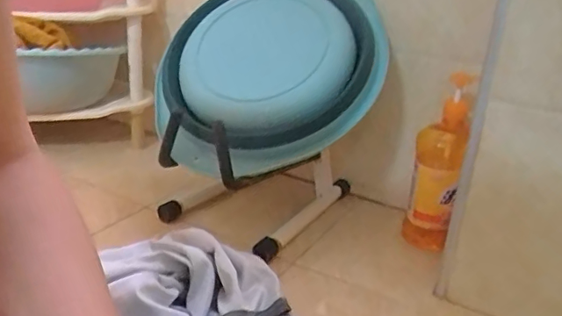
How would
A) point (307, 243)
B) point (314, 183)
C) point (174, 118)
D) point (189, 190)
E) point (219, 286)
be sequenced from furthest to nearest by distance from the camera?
point (189, 190)
point (314, 183)
point (307, 243)
point (174, 118)
point (219, 286)

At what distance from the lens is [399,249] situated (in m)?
0.833

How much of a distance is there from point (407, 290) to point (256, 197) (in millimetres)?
381

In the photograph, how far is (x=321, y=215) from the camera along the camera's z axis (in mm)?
895

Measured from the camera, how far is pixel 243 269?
66.3cm

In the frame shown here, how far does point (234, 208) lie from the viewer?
1.007 metres

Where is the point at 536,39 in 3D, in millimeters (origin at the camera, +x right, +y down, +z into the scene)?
(279, -130, 563)

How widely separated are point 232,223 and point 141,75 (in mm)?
389

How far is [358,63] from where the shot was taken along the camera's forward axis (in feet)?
2.467

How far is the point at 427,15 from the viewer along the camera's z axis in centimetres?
83.6

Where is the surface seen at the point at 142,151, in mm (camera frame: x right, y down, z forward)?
(-308, -15, 1142)

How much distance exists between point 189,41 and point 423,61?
381 millimetres

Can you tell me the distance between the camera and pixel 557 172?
0.581 meters

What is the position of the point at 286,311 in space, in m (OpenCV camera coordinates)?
(0.007, 0.193, 0.648)

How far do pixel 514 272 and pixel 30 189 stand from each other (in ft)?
1.981

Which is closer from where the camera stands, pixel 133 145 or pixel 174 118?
pixel 174 118

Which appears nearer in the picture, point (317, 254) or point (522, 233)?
point (522, 233)

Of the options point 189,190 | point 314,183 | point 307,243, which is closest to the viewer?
point 307,243

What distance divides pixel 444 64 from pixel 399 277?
0.328m

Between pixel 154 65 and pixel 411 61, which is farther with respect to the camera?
pixel 154 65

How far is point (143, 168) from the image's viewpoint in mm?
1127

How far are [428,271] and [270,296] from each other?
0.250 metres

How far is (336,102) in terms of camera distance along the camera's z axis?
0.746 meters
